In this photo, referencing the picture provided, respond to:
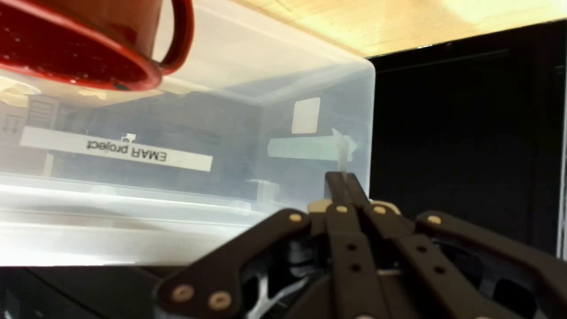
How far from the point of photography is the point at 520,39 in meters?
0.46

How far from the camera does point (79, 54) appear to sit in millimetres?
141

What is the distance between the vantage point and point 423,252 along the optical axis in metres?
0.10

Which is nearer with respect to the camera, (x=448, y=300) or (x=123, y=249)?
(x=448, y=300)

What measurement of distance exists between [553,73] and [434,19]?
35.3cm

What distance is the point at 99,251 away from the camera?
0.15 m

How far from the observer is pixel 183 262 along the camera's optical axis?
16.8 cm

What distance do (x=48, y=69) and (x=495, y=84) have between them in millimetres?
541

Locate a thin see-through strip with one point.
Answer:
(341,148)

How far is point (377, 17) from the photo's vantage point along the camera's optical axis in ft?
0.68

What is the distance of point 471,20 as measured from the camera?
0.654 ft

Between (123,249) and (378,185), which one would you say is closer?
(123,249)

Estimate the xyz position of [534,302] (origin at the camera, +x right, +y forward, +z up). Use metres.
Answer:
(0.072, 0.094, -0.041)

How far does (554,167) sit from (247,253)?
48.7 cm

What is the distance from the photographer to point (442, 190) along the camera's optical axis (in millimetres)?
517

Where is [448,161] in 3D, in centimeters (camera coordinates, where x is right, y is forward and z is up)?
(26.0, 51.6, -0.4)

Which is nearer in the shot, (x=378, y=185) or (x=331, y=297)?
(x=331, y=297)

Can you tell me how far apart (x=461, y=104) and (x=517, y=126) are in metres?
0.08
